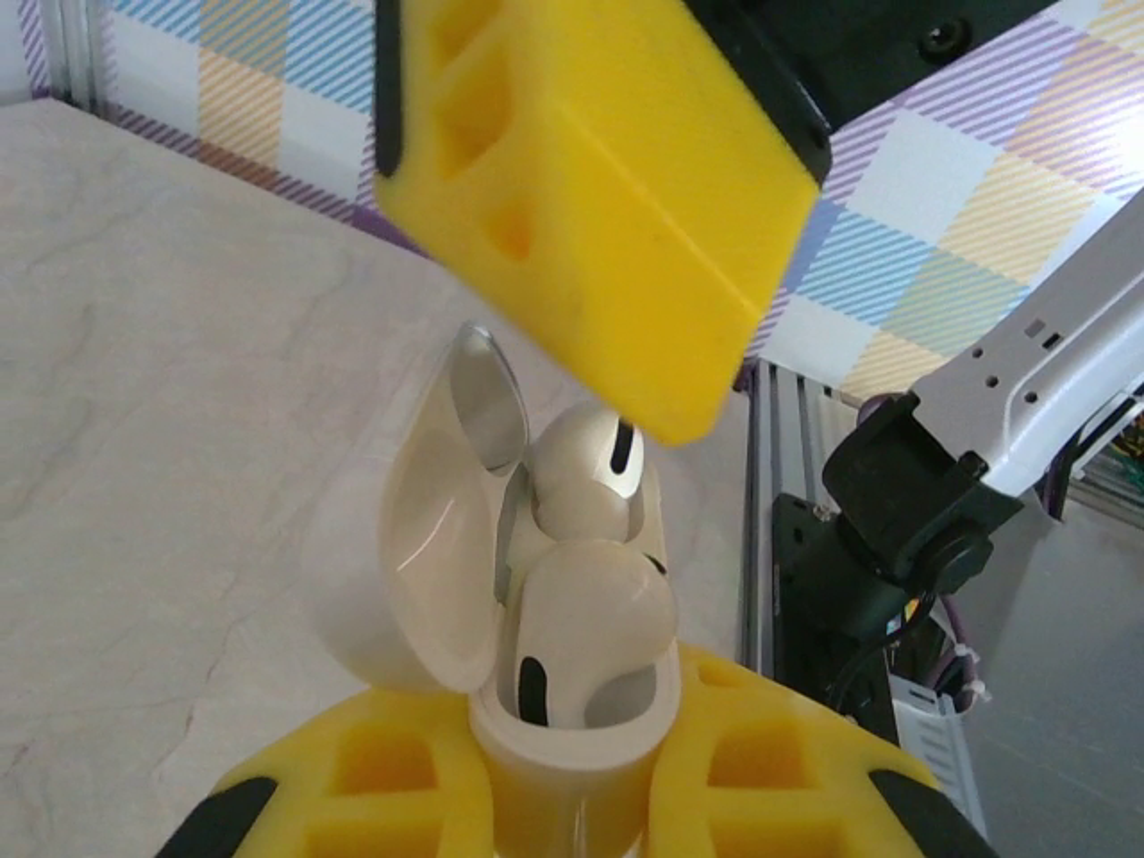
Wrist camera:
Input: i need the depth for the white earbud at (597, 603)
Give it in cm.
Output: The camera is 6.9 cm from the white earbud at (597, 603).
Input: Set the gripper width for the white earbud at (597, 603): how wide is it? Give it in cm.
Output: About 1.5 cm across.
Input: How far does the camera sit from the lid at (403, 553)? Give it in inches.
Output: That's 2.4 in.
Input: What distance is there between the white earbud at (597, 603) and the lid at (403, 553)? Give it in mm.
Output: approx 20 mm
